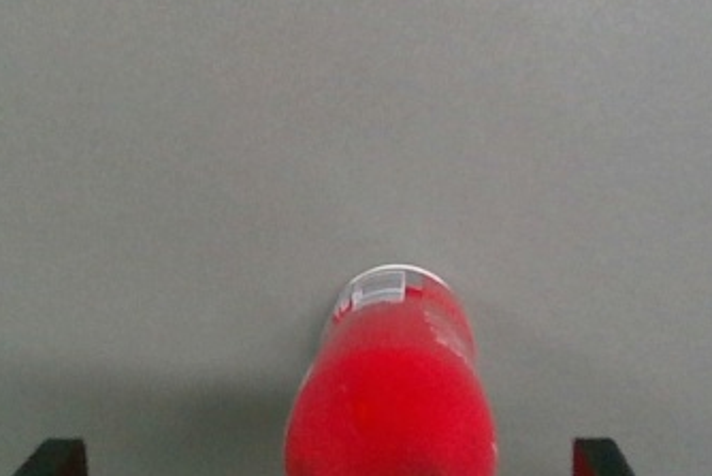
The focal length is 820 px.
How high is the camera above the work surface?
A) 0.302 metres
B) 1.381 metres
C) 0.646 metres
A
